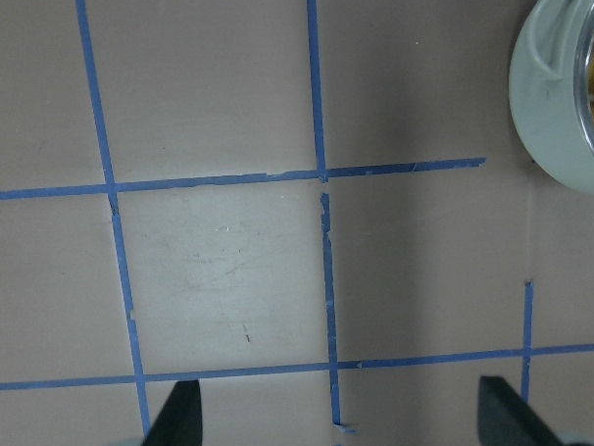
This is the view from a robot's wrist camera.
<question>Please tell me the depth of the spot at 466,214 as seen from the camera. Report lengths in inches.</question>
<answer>20.5 in</answer>
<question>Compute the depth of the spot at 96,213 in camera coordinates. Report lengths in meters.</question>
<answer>0.521 m</answer>
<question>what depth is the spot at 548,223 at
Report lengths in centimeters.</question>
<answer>52.4 cm</answer>
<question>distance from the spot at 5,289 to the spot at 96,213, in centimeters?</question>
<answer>14.9 cm</answer>
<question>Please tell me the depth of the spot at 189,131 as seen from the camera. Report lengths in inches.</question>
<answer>19.7 in</answer>
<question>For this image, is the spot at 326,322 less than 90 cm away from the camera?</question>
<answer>yes</answer>
